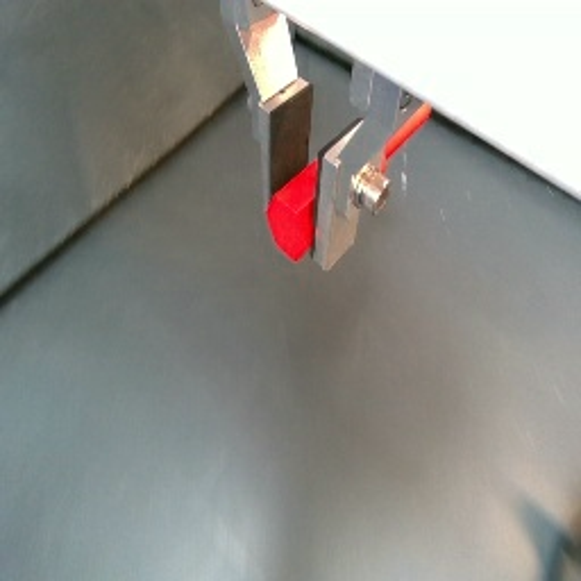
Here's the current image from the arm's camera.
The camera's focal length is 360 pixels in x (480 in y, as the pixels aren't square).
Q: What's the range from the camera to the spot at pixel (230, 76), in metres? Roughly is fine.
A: Roughly 0.28 metres.
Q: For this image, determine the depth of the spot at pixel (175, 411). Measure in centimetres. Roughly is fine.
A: Roughly 18 centimetres.
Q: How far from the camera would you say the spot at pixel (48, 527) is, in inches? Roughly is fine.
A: Roughly 6 inches.
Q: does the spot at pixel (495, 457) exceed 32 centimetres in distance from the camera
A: No.
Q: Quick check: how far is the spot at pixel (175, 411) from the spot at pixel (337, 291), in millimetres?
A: Roughly 101 millimetres.
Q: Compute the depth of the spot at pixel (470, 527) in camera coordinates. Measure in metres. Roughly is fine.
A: Roughly 0.15 metres.
